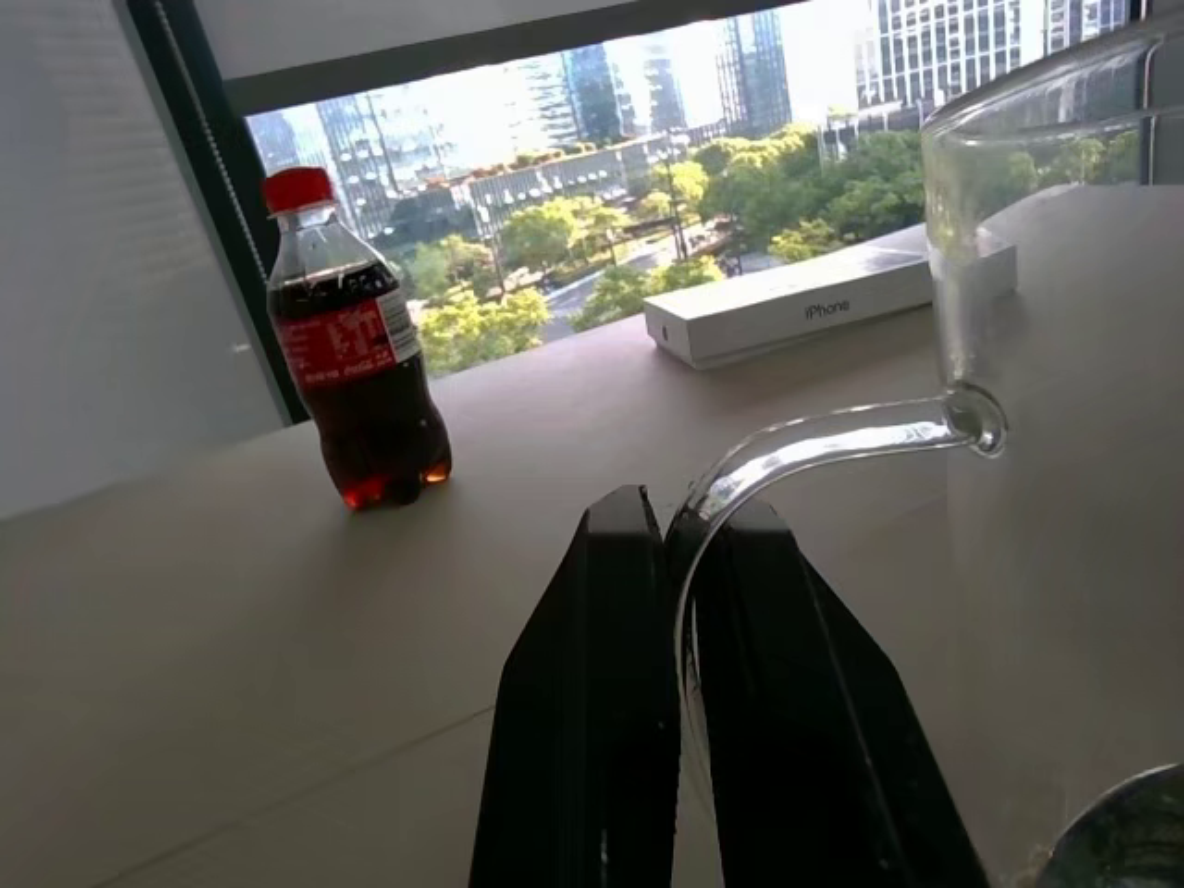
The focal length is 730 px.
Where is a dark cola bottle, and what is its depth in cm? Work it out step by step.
Pixel: (356, 354)
Edges: (285, 168), (409, 501)
Apparent size = √((409 - 285)² + (501 - 168)²) = 355 px
Physical size ≈ 15.6 cm
Distance from the camera = focal length × physical size / apparent size = 730 × 15.6 / 355 = 32.1 cm
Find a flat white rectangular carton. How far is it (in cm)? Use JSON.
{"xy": [800, 308], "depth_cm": 43.7}
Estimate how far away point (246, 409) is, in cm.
71.2
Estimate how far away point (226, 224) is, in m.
0.662
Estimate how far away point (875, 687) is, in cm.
6.4
